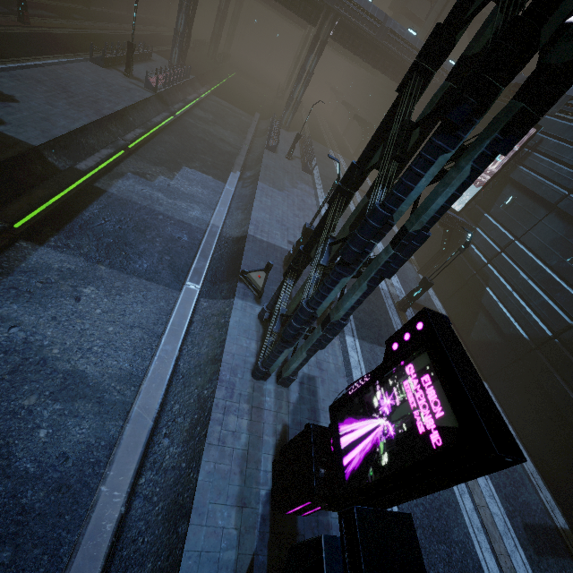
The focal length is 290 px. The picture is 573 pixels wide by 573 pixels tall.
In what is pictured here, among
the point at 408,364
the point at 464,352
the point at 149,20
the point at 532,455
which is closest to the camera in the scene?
the point at 464,352

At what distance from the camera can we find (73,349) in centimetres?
869

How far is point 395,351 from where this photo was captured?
16.9 ft

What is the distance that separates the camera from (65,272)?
33.9 ft

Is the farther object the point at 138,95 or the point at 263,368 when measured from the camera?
the point at 138,95

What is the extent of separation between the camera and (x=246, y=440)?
8.03 metres

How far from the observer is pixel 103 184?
14664 millimetres

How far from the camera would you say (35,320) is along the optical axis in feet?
28.7

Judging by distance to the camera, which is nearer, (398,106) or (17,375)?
(398,106)

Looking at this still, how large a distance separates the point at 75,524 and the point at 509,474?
15041 millimetres

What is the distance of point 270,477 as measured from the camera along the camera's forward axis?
7.66 meters

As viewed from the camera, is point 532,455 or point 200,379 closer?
point 200,379

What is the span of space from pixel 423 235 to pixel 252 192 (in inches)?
635

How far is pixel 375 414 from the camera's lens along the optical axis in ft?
17.2

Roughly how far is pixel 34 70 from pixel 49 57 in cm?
351

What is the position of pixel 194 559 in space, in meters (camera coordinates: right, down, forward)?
(-1.90, 5.65, 5.94)

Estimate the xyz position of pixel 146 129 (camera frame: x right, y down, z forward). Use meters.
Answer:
(-9.59, -10.75, 19.61)

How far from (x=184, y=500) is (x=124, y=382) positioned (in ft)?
12.5

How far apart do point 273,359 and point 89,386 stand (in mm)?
5302

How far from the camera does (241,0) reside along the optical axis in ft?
175

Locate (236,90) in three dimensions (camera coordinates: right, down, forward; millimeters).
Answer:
(-7816, -30769, 45062)

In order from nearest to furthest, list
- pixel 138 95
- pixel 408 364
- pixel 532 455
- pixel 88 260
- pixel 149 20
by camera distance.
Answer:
1. pixel 408 364
2. pixel 88 260
3. pixel 532 455
4. pixel 138 95
5. pixel 149 20

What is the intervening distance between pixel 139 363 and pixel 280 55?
93.2m
